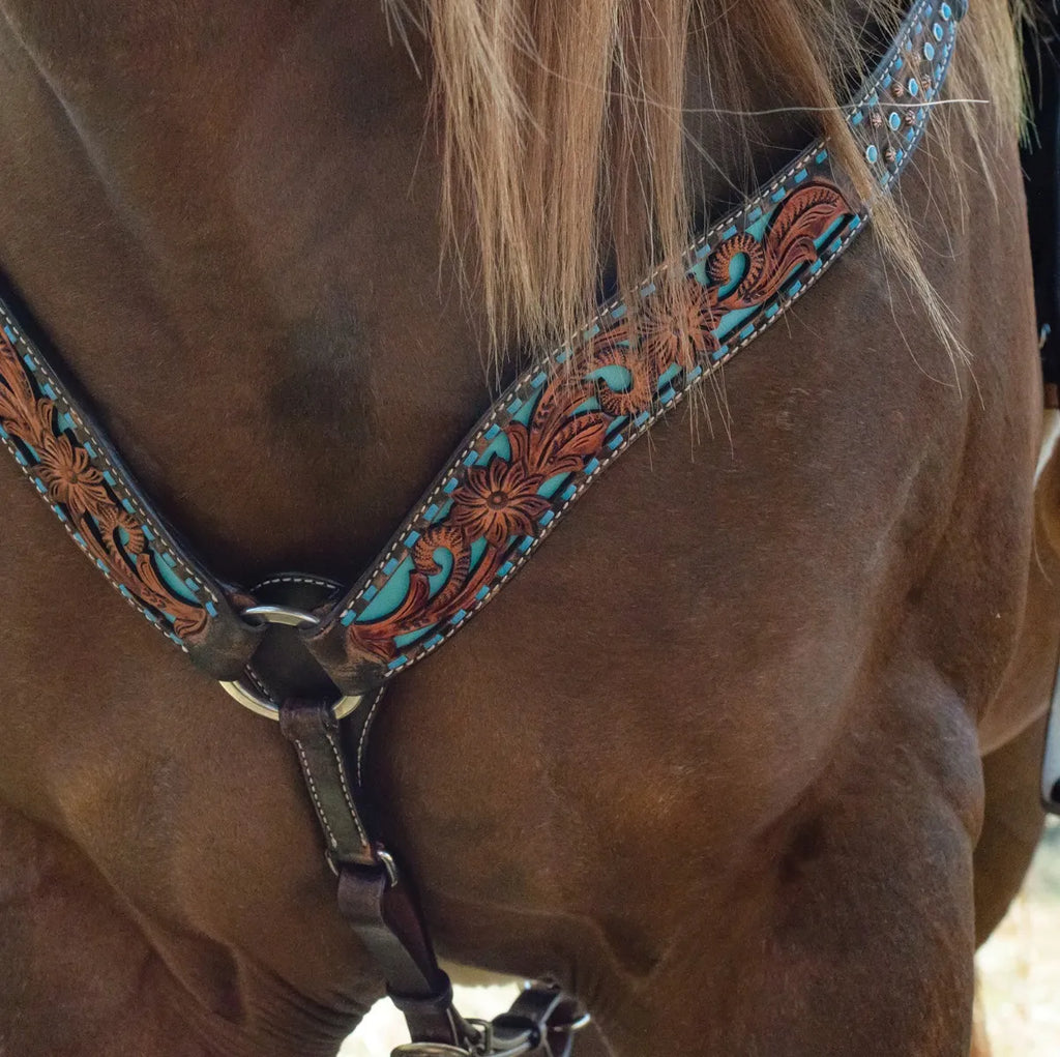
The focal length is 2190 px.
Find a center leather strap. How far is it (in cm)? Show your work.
Pixel: (372, 880)
Opposite edges: (290, 699), (442, 1043)
Apparent size = sqrt((442 - 290)**2 + (1043 - 699)**2) = 376 px
Physical size ~ 18.5 cm
Distance = focal length * physical size / apparent size = 2190 * 18.5 / 376 = 107.8 cm
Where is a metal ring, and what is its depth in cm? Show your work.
Pixel: (260, 699)
Opposite edges: (263, 606), (277, 718)
Apparent size = sqrt((277 - 263)**2 + (718 - 606)**2) = 113 px
Physical size ~ 5.4 cm
Distance = focal length * physical size / apparent size = 2190 * 5.4 / 113 = 104.7 cm
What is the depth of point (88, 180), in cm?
101.4
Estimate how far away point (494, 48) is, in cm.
92.4
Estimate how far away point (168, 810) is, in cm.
107.7
